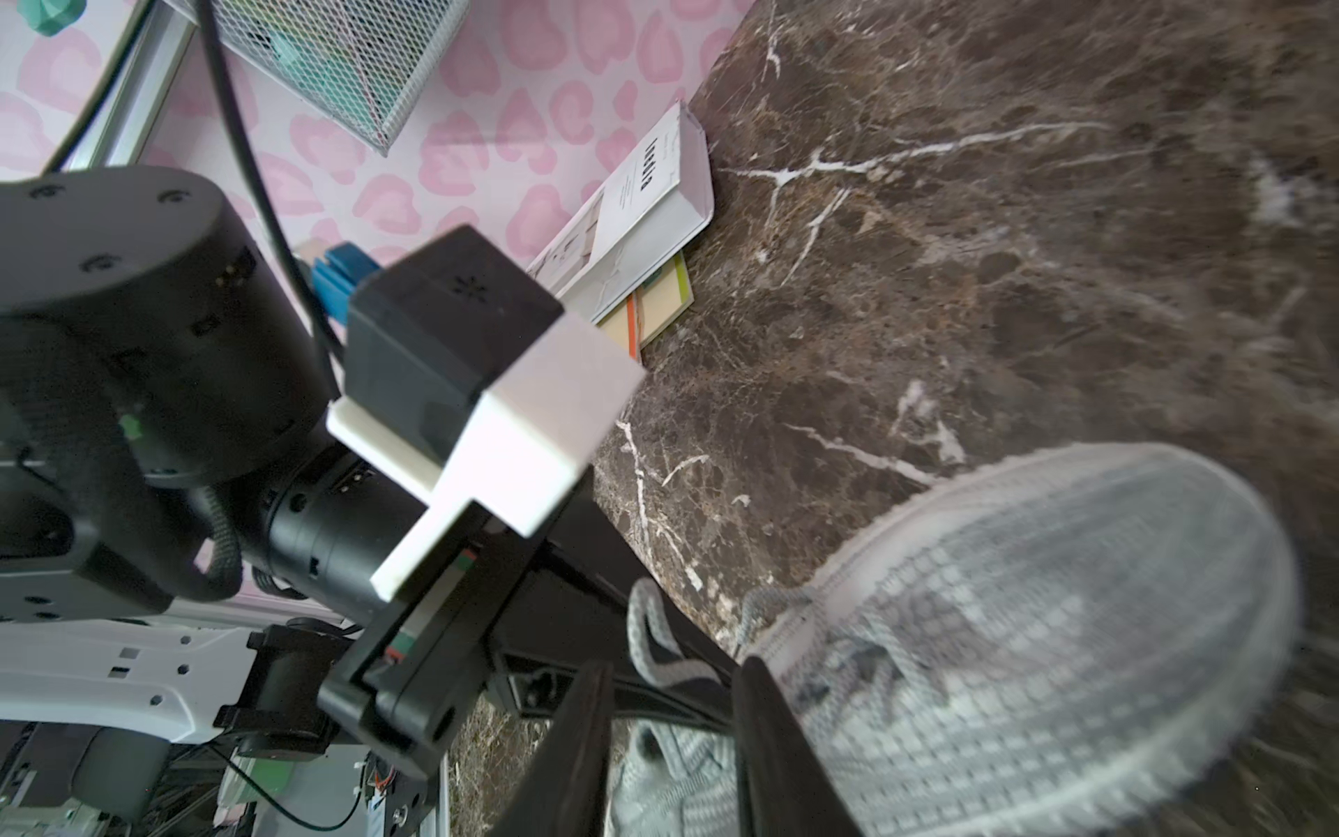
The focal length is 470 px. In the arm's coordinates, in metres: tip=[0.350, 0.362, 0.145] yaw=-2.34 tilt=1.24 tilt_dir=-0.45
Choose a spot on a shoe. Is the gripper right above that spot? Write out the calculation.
Shoe: pixel (1025, 658)
Spot straight below the gripper: (854, 729)
Gap right in the picture ≈ 0.050 m
Gap up in the picture ≈ 0.013 m
Picture right, in the arm's axes = (cos(yaw), sin(yaw)) = (cos(-2.34), sin(-2.34)) = (-0.696, -0.718)
Picture up, in the arm's axes = (-sin(yaw), cos(yaw)) = (0.718, -0.696)
Move = gap right × picture right + gap up × picture up = 0.050 × (-0.696, -0.718) + 0.013 × (0.718, -0.696) = (-0.025, -0.045) m
Goal = tip + move = (0.350, 0.362) + (-0.025, -0.045) = (0.325, 0.317) m
Distance to move = √((-0.025)² + (-0.045)²) = 0.051 m
Lined up (within 0.02 m)? 0.051 ≥ 0.02, so no
